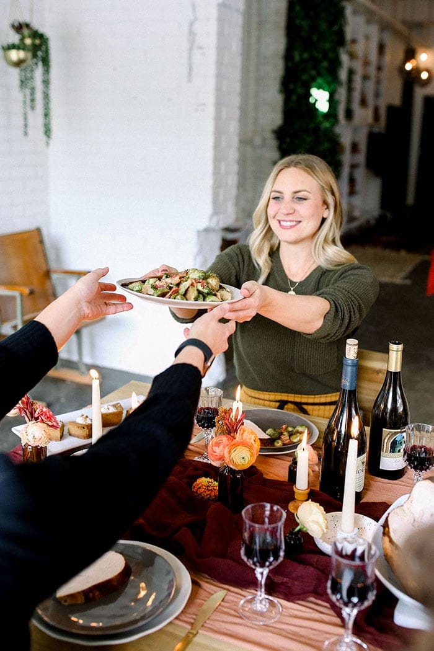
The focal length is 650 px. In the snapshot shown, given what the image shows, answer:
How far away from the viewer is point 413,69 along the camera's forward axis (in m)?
10.1

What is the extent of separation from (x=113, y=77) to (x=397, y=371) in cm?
311

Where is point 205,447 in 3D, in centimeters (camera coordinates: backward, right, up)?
(-164, -3, -31)

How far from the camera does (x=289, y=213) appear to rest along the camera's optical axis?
2.17 m

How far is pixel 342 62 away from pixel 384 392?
631cm

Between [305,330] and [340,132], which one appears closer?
[305,330]

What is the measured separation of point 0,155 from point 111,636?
3587 millimetres

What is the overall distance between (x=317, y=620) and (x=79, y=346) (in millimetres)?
3305

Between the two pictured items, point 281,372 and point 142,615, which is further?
point 281,372

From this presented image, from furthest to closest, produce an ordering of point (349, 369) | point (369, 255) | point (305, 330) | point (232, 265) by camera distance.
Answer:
point (369, 255) > point (232, 265) > point (305, 330) > point (349, 369)

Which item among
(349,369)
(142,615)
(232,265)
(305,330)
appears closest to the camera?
(142,615)

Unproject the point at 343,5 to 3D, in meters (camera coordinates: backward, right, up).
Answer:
(-6.05, 1.18, 2.98)

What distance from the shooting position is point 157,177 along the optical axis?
3.96 metres

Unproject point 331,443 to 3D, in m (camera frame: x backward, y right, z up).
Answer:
(-1.47, 0.26, -0.27)

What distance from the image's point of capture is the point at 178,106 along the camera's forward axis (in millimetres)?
3807

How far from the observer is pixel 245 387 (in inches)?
88.9

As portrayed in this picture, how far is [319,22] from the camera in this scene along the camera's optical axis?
5723 millimetres

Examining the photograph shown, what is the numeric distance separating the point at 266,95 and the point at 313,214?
4064 mm

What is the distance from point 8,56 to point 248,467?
10.7ft

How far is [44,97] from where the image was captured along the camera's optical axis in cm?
414

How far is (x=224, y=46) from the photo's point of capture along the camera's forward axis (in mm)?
3699

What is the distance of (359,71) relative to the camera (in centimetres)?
849

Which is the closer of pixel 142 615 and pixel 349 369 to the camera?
pixel 142 615
